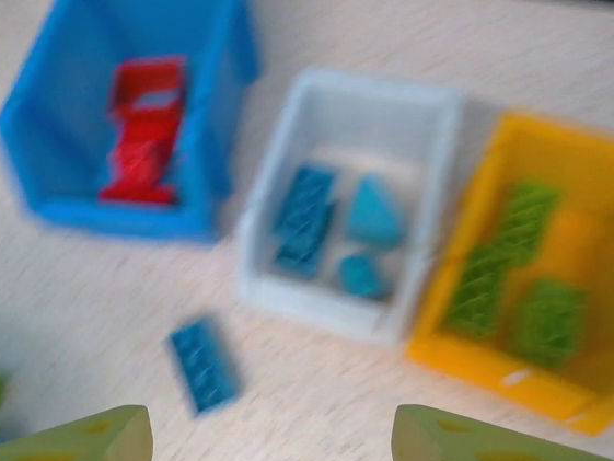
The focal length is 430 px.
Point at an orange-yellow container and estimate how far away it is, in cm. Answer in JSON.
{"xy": [568, 158], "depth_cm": 29.2}
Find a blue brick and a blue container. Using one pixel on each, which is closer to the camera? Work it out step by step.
Blue brick: pixel (204, 364), depth ~ 31.0 cm
Blue container: pixel (56, 130), depth ~ 35.2 cm
Compare the depths: 31.0 < 35.2
Answer: blue brick
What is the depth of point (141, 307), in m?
0.355
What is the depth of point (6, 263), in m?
0.389
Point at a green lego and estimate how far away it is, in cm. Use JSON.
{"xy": [472, 314], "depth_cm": 29.6}
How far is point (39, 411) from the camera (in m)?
0.333
